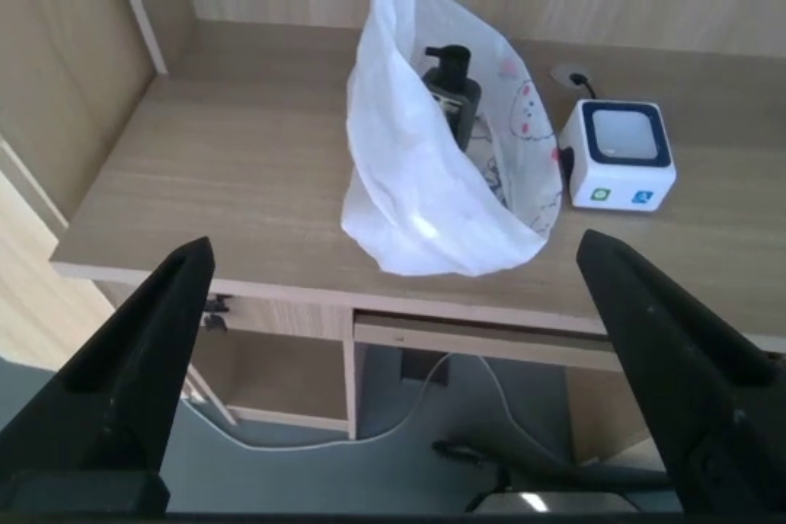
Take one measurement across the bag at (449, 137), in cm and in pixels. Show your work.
Physical size ≈ 21.3 cm
Opposite edges: (348, 135), (555, 140)
Size in the image = √((555 − 348)² + (140 − 135)²) = 207 px
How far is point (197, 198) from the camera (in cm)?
51.6
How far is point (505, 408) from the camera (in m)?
1.06
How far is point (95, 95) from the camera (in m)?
0.56
